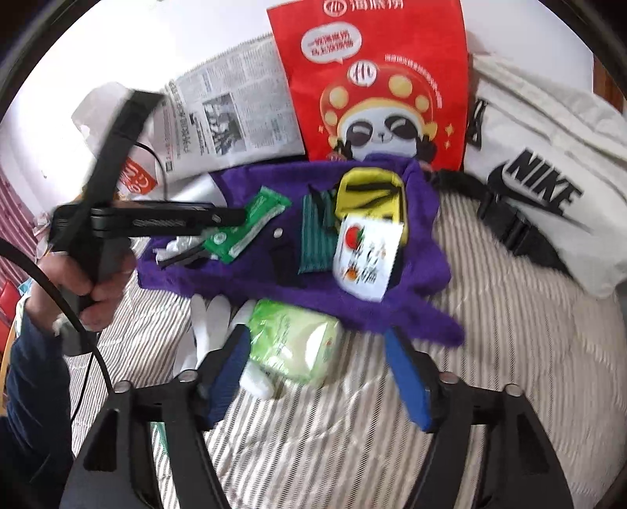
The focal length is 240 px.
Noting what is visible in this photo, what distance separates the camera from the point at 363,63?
0.206 meters

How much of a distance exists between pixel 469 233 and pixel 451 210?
42 mm

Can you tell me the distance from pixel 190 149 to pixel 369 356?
0.413 m

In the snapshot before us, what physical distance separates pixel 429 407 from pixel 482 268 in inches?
7.71

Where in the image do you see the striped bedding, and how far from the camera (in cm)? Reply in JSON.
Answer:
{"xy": [489, 352], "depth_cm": 15.2}

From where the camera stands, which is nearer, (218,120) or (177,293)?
(177,293)

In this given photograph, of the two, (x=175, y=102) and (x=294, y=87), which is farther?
(x=175, y=102)

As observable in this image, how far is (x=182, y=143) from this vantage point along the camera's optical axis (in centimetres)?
33.4

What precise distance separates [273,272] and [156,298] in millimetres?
183

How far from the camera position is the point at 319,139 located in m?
0.307

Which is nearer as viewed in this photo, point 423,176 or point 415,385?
point 415,385

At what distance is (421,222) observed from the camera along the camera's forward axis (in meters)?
0.216

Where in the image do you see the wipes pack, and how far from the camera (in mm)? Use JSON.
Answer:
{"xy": [297, 340], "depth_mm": 172}

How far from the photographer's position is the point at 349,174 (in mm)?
258

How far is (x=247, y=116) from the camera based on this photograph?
0.301m

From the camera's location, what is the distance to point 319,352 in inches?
6.47

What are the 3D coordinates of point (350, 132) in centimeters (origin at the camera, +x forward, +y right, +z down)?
(28.1, 4.3, -17.6)

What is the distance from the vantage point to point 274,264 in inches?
10.08

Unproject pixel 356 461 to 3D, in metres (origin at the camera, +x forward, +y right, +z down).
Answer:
(0.129, 0.027, 0.140)
